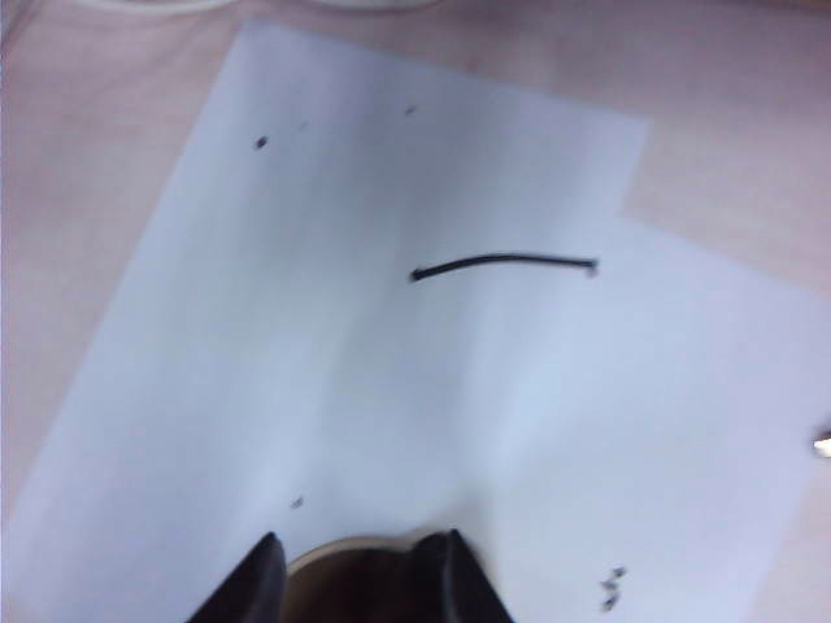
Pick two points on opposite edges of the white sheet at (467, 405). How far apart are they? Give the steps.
Real span ~ 30.7 cm
Edge pixels: (108, 311), (799, 492)
Span in the image = sqrt((799 - 108)**2 + (492 - 311)**2) = 714 px
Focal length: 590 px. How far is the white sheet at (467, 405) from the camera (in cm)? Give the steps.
Distance = focal length * real span / span in the image = 590 * 30.7 / 714 = 25.4 cm
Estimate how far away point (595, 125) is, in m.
0.261
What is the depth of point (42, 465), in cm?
27.9
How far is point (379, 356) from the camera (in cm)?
25.9
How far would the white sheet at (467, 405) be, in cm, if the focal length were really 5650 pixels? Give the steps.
Distance = focal length * real span / span in the image = 5650 * 30.7 / 714 = 242.9 cm
